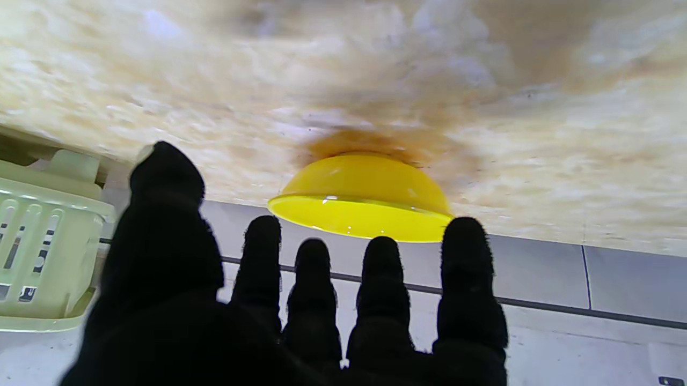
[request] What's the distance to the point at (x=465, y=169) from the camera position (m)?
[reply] 0.218
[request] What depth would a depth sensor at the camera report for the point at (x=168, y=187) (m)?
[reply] 0.075
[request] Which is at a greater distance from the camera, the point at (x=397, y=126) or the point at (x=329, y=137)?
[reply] point at (x=329, y=137)
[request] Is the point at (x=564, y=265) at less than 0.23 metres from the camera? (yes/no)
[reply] No
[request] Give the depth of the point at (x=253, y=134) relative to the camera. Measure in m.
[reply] 0.217
